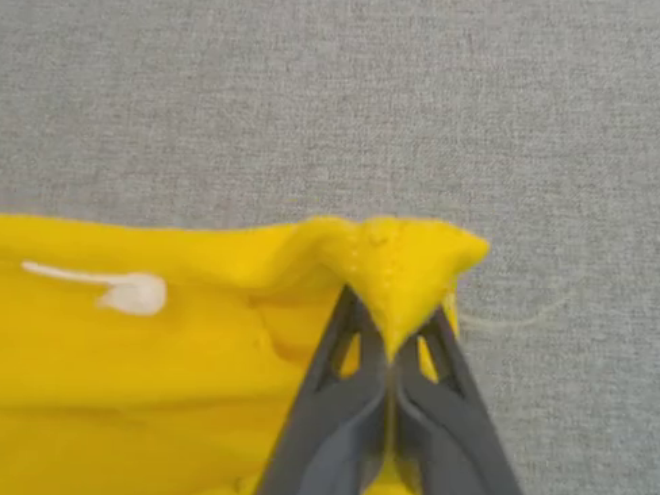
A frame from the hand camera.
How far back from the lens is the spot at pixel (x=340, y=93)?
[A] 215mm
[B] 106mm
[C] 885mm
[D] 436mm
[A]
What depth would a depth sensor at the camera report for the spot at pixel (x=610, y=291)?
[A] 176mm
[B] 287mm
[A]
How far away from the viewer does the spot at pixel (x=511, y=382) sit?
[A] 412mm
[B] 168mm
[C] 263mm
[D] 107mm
[B]
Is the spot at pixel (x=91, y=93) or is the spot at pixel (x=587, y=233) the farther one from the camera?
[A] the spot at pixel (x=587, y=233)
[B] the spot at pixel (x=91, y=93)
[B]
